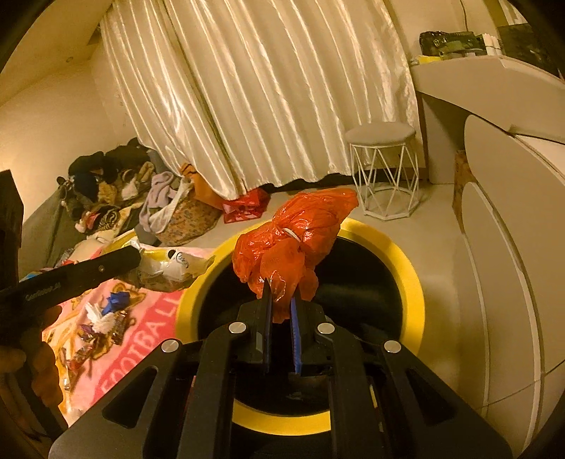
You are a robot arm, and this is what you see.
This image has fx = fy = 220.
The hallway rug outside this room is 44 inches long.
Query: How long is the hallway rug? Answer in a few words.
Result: 44 inches
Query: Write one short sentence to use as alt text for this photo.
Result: A crumpled orange plastic bag is held over a round black container with a yellow rim in a cluttered room.
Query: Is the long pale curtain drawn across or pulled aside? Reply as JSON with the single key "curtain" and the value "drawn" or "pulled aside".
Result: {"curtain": "drawn"}
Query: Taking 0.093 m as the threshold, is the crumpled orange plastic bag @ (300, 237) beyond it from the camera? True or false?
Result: True
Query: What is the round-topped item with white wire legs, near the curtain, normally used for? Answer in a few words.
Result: Sitting on
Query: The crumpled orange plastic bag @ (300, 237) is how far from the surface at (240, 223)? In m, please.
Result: 1.425
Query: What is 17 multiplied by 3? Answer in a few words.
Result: 51
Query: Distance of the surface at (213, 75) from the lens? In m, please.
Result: 1.082
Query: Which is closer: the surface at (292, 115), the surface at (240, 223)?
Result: surface at (292, 115)
